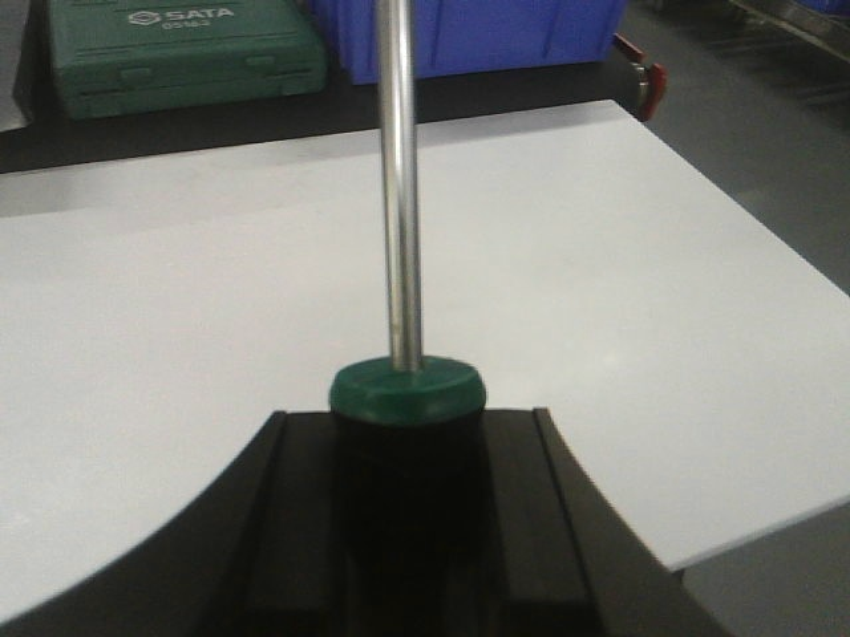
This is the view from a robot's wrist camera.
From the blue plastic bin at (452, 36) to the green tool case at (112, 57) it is 45.4 cm.
